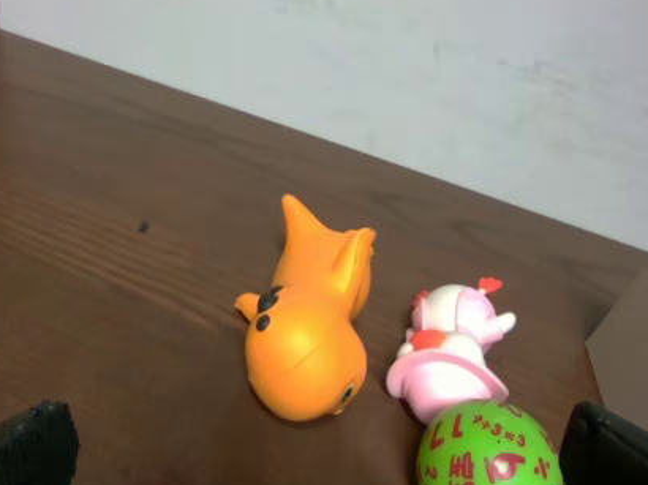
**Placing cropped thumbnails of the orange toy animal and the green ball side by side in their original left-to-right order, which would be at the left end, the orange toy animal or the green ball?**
The orange toy animal.

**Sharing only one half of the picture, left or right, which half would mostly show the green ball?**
Right.

